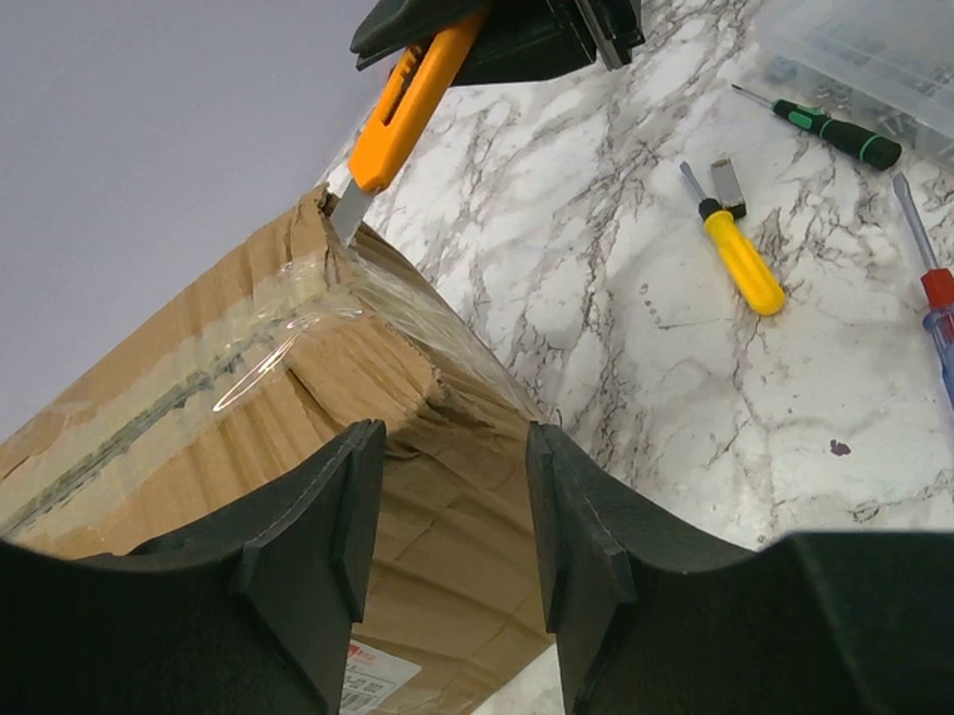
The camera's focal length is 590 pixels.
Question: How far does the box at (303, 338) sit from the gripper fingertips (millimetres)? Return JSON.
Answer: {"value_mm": 65}

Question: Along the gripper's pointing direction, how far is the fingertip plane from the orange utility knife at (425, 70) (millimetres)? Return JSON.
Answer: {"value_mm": 143}

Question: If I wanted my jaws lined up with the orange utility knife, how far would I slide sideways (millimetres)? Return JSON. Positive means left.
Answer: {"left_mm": 14}

